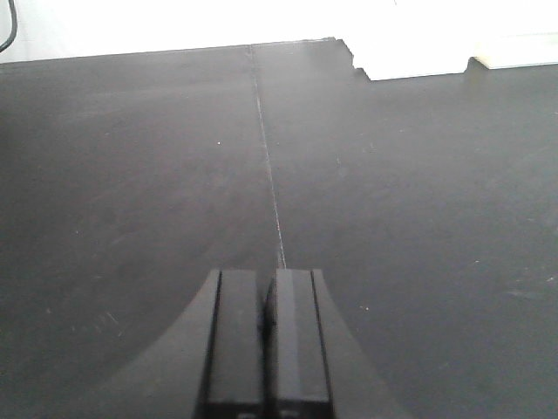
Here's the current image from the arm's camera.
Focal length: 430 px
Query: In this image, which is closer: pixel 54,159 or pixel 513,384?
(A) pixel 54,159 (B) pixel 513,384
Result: (B)
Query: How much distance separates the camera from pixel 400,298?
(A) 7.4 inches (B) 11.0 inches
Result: (B)
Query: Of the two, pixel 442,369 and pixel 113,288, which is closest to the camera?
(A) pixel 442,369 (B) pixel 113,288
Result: (A)
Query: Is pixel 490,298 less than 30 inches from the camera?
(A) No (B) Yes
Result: (B)
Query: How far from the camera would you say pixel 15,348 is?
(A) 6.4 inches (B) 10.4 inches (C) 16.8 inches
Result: (B)
